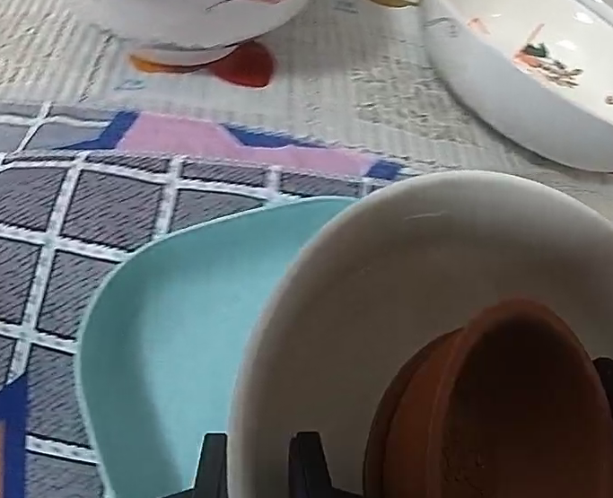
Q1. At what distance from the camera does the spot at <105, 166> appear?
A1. The depth is 0.226m.

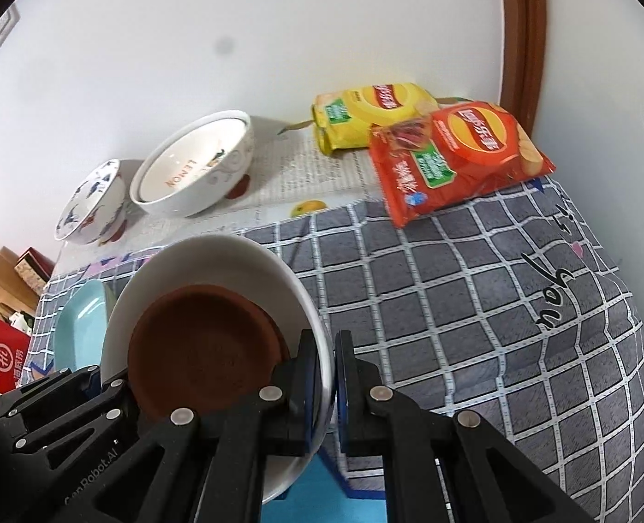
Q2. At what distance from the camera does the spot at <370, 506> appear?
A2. The depth is 0.146m.

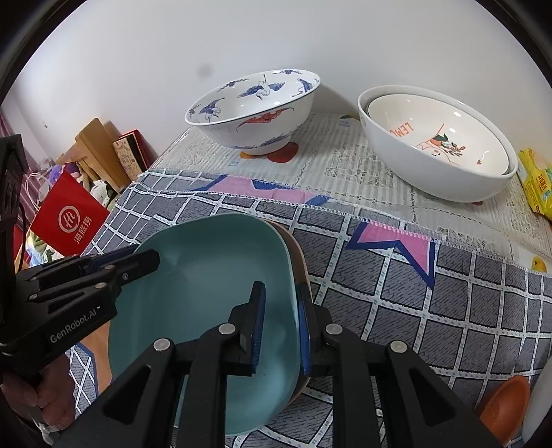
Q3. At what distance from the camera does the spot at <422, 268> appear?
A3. The depth is 0.142m.

